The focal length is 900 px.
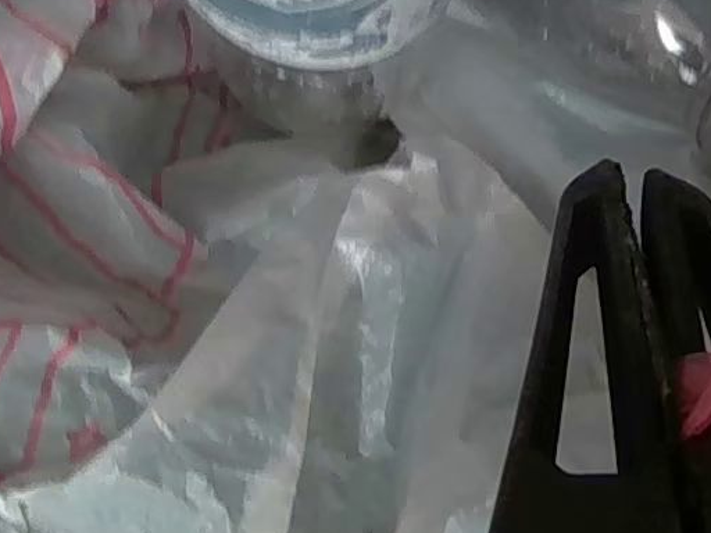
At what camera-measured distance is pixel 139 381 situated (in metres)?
0.202

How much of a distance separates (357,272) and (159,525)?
6.5 cm

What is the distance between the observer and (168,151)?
0.798 ft

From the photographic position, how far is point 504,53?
0.748 feet

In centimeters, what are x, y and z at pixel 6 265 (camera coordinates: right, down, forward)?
(-7.1, 0.0, 21.0)

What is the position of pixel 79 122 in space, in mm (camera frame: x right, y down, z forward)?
(-61, -33, 224)

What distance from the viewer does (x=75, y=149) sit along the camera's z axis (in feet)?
0.714

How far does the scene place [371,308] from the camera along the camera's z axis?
204mm

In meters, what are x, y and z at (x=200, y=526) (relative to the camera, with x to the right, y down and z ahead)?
(-0.030, 0.053, 0.195)

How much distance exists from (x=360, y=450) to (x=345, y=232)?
0.159 ft

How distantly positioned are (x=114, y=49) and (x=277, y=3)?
8.8cm

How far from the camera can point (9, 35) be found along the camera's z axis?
0.203 m

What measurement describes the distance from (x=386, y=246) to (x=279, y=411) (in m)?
0.042

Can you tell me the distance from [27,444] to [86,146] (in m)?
0.066

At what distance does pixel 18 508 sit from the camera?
0.645 ft

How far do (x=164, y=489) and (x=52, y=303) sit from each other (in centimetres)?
4.6

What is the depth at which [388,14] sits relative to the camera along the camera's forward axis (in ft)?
0.548

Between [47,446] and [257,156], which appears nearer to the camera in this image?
[47,446]

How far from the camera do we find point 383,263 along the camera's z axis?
20.5cm
